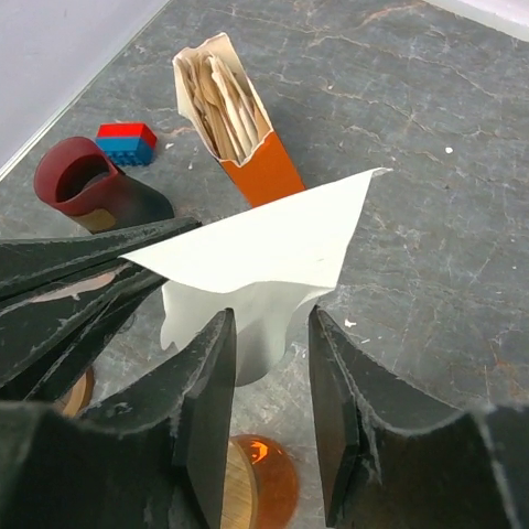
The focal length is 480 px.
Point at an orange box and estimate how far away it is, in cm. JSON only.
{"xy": [263, 175], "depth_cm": 42.4}
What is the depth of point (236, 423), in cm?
44.5
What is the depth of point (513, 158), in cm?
45.9
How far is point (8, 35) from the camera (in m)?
0.627
